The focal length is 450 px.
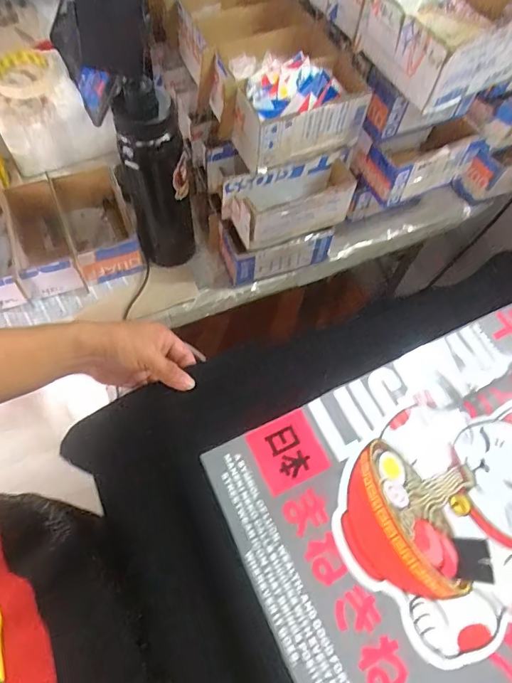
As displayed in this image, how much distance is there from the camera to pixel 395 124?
0.60 metres

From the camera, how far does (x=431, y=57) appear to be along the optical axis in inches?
19.20

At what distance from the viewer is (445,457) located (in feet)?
1.48

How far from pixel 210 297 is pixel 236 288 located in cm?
4.2

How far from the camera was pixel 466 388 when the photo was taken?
48.7 centimetres

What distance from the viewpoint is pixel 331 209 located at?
60.9cm

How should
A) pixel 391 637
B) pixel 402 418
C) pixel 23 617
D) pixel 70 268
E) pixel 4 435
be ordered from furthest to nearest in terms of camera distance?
pixel 4 435
pixel 70 268
pixel 402 418
pixel 391 637
pixel 23 617

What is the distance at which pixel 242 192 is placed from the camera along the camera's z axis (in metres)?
0.60

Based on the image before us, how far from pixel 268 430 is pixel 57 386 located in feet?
2.12

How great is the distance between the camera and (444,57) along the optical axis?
478 millimetres

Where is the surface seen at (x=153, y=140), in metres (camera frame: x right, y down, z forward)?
(-0.114, -0.223, 0.497)

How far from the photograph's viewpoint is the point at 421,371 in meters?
0.49

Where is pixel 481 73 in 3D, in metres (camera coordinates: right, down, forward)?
(0.265, -0.316, 0.528)

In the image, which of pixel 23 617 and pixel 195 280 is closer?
pixel 23 617

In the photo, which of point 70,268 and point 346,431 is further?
point 70,268

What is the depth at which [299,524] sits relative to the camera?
415 millimetres

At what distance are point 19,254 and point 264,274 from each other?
377 millimetres

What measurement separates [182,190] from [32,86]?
1.178 ft

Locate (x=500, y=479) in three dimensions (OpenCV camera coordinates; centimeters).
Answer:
(24.3, 13.7, 44.6)

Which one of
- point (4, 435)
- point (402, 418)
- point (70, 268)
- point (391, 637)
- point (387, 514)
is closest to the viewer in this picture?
point (391, 637)

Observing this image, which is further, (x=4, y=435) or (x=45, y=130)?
(x=4, y=435)

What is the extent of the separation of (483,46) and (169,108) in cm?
34.5

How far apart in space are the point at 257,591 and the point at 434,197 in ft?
2.24
